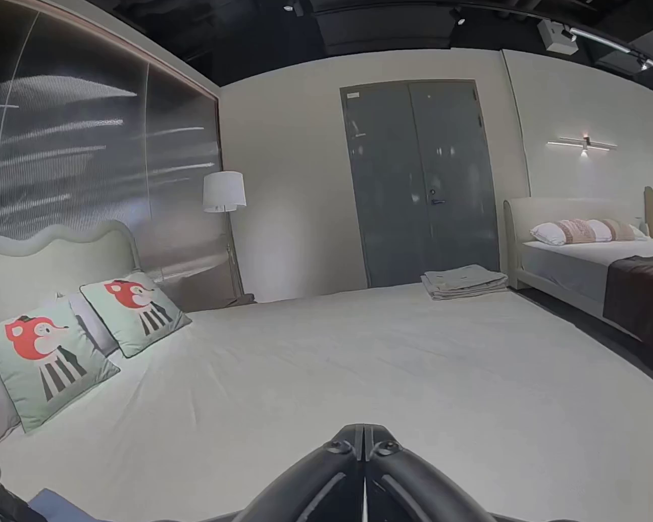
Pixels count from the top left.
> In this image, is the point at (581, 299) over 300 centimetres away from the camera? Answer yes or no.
No
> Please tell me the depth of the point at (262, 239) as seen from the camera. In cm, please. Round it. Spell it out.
Three hundred six centimetres
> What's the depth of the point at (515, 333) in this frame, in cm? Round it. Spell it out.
Fifty-nine centimetres
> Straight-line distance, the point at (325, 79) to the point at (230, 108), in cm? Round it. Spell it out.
One hundred twelve centimetres
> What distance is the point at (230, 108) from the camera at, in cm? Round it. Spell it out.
Two hundred ninety-eight centimetres
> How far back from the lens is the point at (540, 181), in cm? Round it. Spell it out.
Two hundred forty-six centimetres
